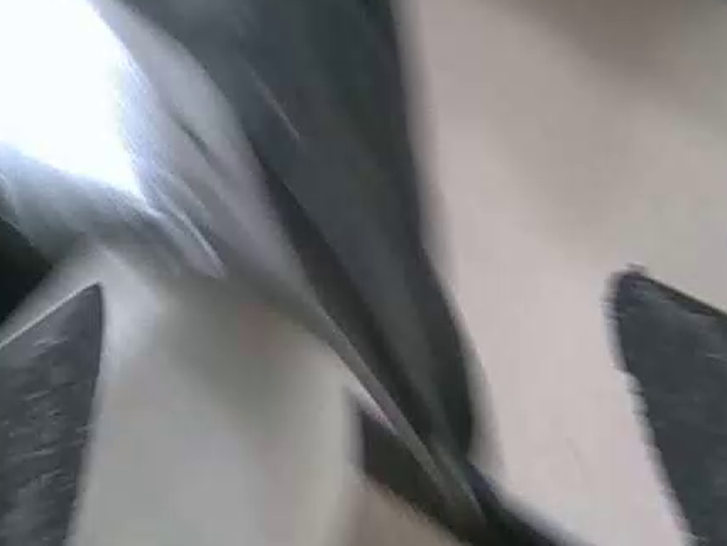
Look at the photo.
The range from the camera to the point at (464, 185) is 0.573 m.
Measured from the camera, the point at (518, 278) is 0.576 m away.
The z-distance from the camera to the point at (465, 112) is 0.554 m.
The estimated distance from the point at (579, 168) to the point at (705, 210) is 0.075 m.
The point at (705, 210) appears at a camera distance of 0.502 m.
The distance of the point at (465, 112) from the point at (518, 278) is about 0.093 m.
